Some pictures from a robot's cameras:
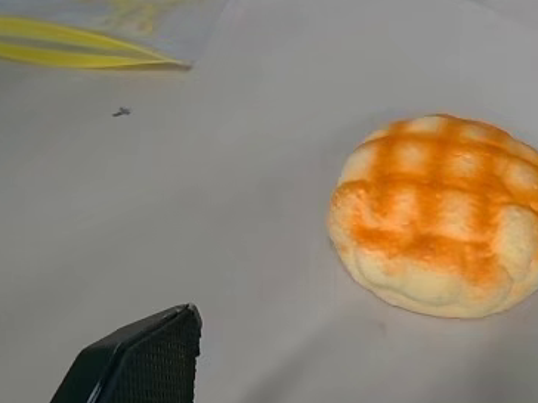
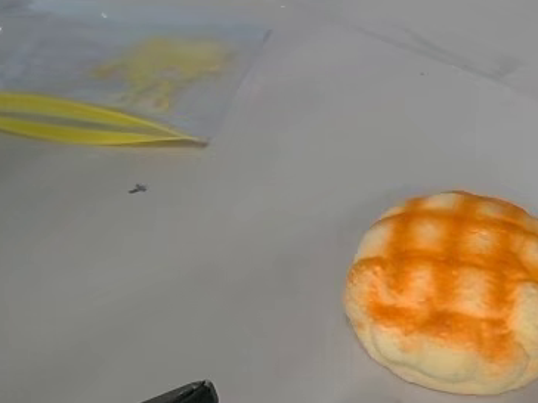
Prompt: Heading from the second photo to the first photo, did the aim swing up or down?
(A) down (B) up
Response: A

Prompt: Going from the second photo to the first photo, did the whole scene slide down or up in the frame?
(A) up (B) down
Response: A

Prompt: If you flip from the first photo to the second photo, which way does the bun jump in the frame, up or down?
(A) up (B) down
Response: B

